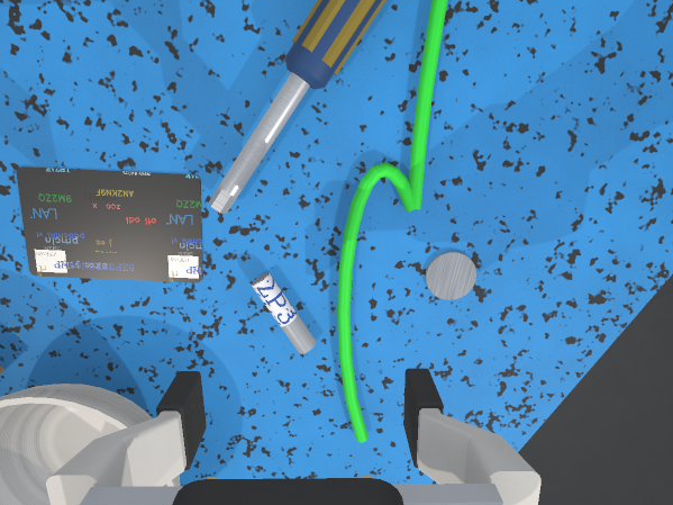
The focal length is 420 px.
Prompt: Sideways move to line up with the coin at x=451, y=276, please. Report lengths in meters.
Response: Approximately 0.070 meters right.

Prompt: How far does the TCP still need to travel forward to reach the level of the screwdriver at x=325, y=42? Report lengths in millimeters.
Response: 54 millimeters.

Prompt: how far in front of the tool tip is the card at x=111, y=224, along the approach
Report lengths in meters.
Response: 0.072 meters from the fingertips.

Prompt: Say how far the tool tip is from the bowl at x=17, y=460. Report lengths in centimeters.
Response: The bowl at x=17, y=460 is 18.6 centimeters away.

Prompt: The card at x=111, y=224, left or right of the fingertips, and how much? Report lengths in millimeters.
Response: Just about 96 millimeters left.

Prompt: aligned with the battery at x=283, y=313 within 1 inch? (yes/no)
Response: Yes.

